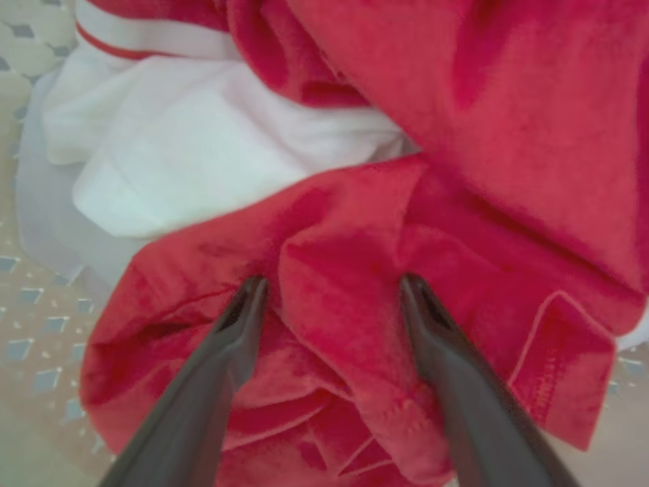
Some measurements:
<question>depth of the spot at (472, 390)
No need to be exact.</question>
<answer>roughly 7 centimetres</answer>
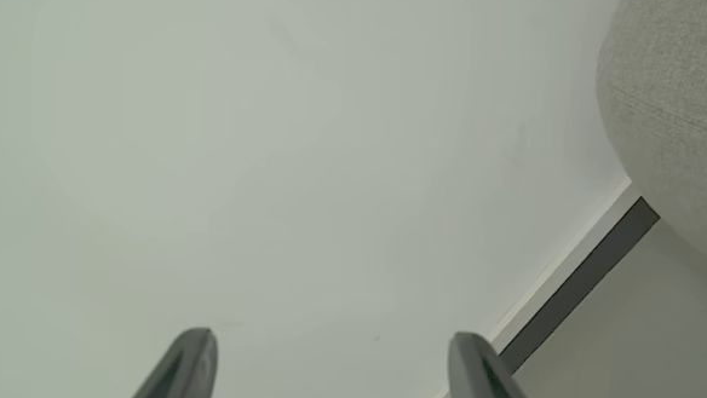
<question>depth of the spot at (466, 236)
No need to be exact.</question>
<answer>roughly 71 centimetres</answer>
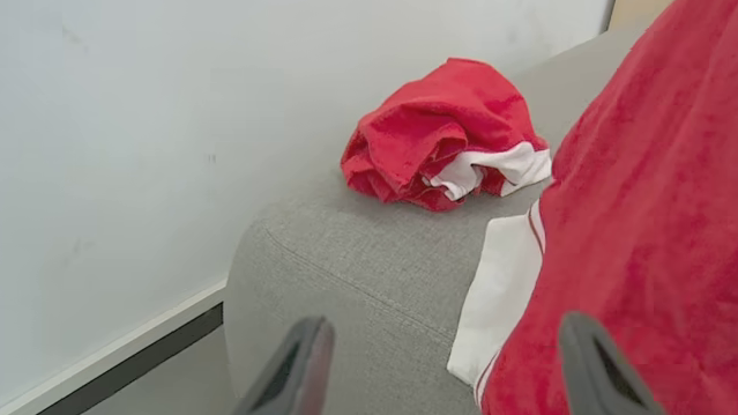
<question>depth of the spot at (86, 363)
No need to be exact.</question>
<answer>roughly 70 centimetres</answer>
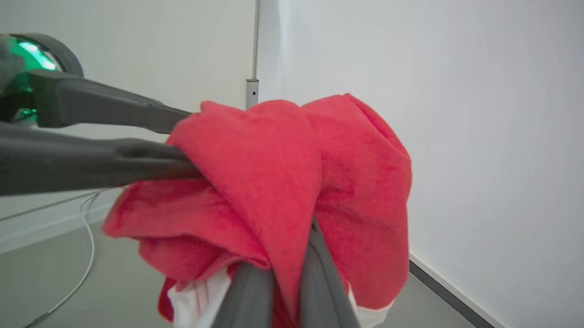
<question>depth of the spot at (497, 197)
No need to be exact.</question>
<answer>roughly 47 centimetres</answer>
